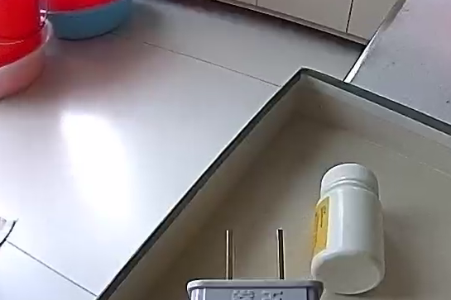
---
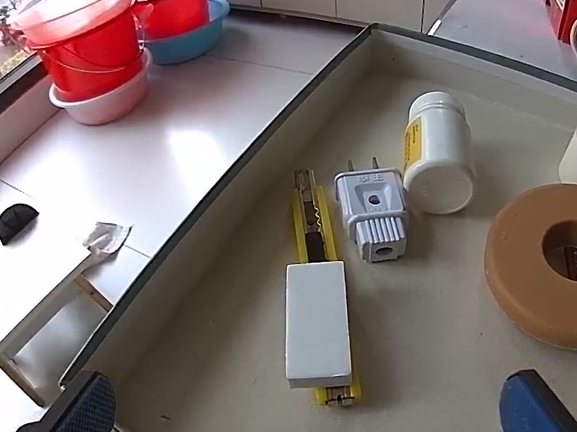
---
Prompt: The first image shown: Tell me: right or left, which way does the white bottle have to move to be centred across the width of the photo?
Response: Left

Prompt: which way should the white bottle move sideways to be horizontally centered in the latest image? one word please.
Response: Left

